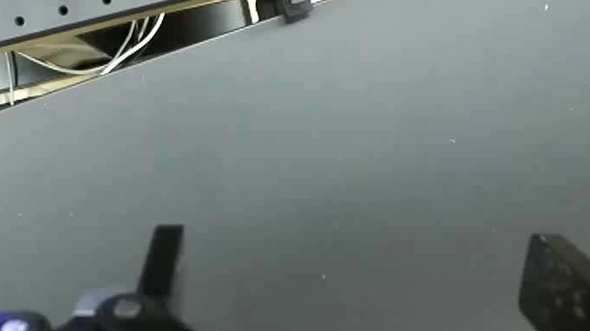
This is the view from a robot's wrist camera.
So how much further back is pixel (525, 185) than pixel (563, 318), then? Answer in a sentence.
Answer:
Relative to the camera, pixel (525, 185) is deeper than pixel (563, 318) by 334 mm.
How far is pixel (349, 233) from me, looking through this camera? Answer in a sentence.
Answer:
The depth of pixel (349, 233) is 463 mm.
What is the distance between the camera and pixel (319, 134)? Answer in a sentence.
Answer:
Seen from the camera, pixel (319, 134) lies at a depth of 455 mm.
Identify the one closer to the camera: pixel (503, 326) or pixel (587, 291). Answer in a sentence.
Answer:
Weighing pixel (503, 326) against pixel (587, 291) for camera distance, the nearer is pixel (587, 291).
